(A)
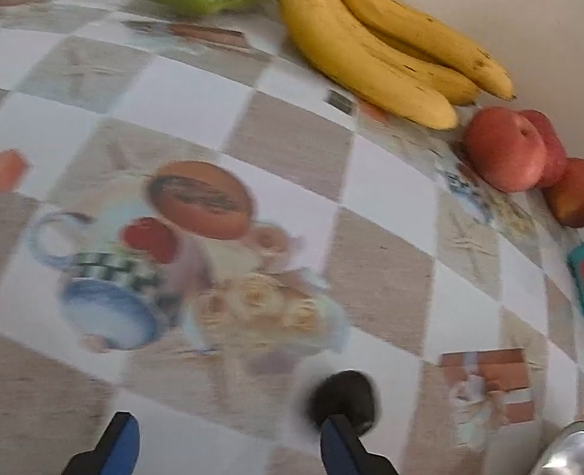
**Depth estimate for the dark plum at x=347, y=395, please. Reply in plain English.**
Somewhere near 131 millimetres.

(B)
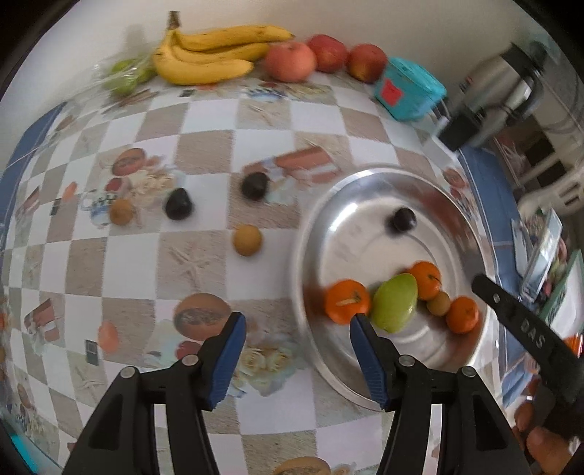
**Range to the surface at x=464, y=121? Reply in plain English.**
Maybe 190 millimetres.

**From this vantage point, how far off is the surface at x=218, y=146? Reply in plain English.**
The surface at x=218, y=146 sits about 212 millimetres away.

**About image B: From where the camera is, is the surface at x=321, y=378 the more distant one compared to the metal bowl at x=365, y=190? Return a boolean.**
False

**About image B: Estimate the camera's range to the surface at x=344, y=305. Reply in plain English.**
Close to 162 millimetres.

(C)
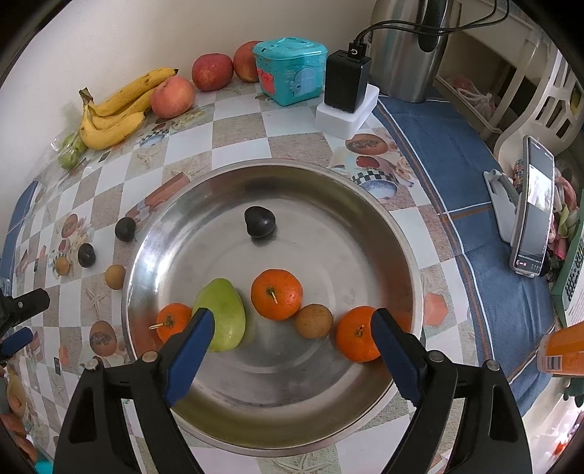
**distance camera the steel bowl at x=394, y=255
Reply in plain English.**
Approximately 158 millimetres.

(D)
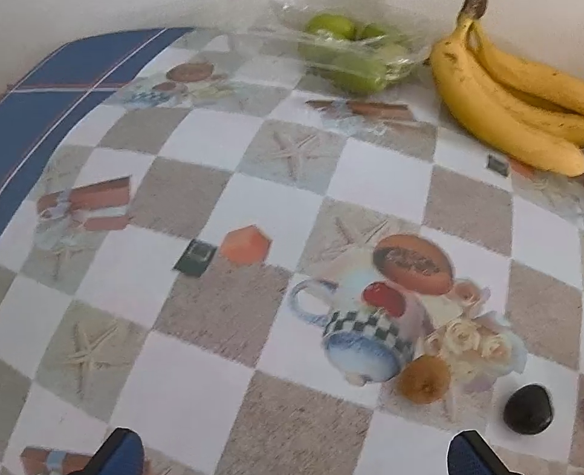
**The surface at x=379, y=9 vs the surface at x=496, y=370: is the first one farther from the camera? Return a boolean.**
True

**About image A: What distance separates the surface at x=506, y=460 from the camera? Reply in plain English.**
Around 172 millimetres.

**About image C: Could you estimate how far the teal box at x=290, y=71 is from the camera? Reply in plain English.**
Looks like 210 millimetres.

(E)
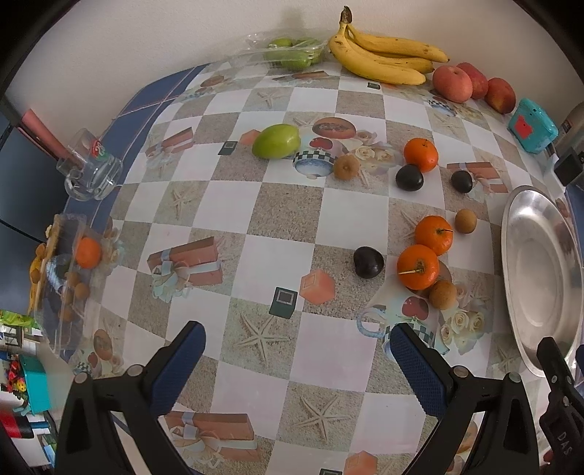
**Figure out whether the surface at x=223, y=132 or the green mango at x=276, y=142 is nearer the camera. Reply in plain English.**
The green mango at x=276, y=142 is nearer.

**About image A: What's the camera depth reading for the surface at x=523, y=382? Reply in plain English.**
The camera is 203 millimetres from the surface at x=523, y=382.

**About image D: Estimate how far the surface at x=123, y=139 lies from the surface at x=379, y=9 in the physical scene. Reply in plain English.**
Roughly 299 millimetres.

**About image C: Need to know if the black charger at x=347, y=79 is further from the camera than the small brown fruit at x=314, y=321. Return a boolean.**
True

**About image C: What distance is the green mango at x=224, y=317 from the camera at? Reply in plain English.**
Around 140 millimetres.

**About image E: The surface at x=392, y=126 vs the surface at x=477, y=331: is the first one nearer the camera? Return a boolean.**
False

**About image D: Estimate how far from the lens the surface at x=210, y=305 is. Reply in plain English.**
210 millimetres, roughly.

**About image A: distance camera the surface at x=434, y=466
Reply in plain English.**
Estimated at 152 millimetres.

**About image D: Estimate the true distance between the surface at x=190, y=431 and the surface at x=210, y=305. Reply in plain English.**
Approximately 73 millimetres.

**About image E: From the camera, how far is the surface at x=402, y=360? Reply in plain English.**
Estimated at 91 millimetres.

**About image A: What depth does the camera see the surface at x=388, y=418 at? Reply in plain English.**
It's roughly 154 millimetres from the lens.

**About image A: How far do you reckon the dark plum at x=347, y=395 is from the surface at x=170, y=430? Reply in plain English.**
I get 70 millimetres.

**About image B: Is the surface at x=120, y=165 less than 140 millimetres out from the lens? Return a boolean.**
False

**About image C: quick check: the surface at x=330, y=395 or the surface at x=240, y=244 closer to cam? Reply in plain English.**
It's the surface at x=330, y=395.

